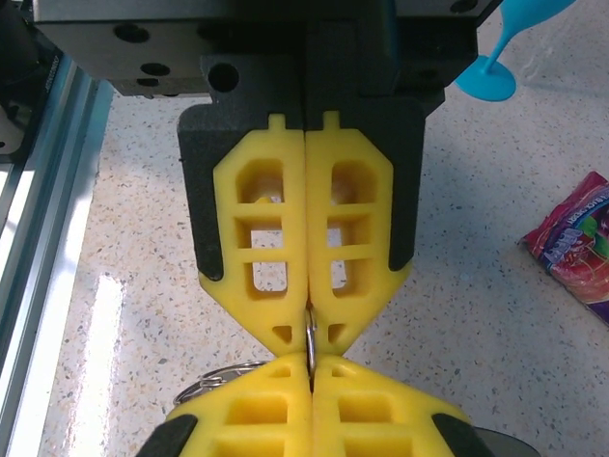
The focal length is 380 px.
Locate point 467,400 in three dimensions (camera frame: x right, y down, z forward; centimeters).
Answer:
(10.6, 11.2, 24.2)

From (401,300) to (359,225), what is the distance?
194 millimetres

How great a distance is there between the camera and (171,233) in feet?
0.917

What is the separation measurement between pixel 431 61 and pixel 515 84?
38.3 centimetres

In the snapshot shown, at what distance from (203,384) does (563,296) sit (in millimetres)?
271

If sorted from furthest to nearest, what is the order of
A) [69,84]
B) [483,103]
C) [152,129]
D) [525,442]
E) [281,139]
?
[483,103] > [69,84] > [152,129] > [525,442] > [281,139]

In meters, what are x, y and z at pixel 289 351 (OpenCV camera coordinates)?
(-0.004, 0.031, 0.095)

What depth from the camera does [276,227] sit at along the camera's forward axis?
0.305 ft

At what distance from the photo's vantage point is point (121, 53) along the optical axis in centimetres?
8.2

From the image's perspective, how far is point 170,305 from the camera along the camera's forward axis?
25.3 cm

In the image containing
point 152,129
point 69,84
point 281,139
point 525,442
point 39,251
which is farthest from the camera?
point 69,84

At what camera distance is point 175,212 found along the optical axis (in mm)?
289

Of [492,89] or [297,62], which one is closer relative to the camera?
[297,62]

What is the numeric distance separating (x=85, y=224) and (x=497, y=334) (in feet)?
1.017

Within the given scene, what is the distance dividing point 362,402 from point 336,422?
12 millimetres

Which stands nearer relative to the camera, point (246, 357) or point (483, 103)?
point (246, 357)

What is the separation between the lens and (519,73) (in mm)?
423

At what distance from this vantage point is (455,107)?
1.257 feet

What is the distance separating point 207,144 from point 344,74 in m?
0.033

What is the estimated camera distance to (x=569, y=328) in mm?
274

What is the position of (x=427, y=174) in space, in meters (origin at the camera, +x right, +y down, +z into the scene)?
(0.109, -0.048, 0.335)

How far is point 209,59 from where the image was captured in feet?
0.267

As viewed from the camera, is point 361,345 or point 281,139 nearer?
point 281,139
